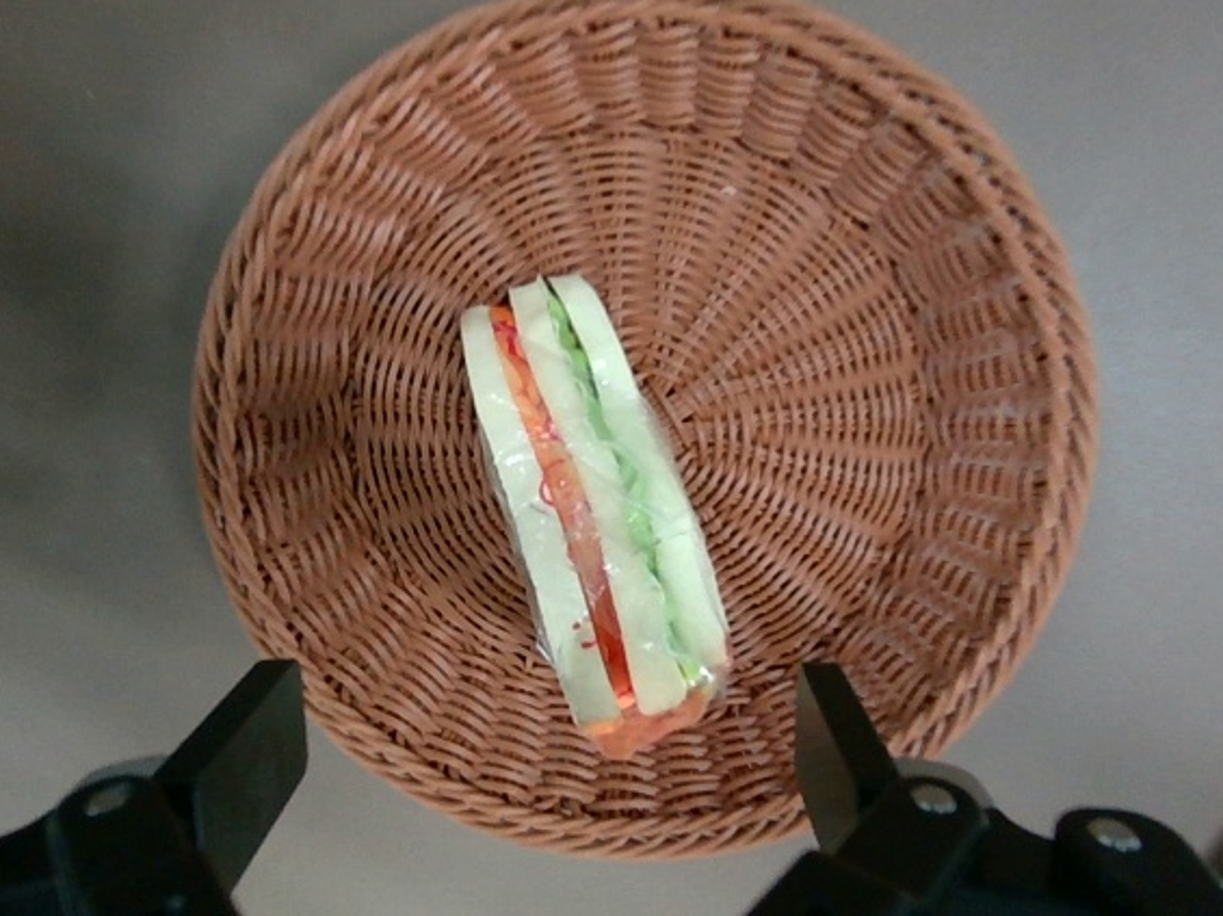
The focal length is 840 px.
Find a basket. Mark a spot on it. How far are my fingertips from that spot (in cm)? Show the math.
Where the fingertips would meet: pixel (556, 676), depth ≈ 16.3 cm
Basket: pixel (821, 256), depth ≈ 29.8 cm
Forward = object depth − fingertip depth = 29.8 − 16.3 = 13.5 cm
Right of the fingertips ≈ 8.4 cm
Down from the fingertips ≈ -10.6 cm
Distance = √(forward² + right² + down²) = √(13.5² + 8.4² + (-10.6)²) = 19.1 cm
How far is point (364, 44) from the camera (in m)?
0.30
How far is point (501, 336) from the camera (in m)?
0.28
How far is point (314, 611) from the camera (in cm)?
29.9
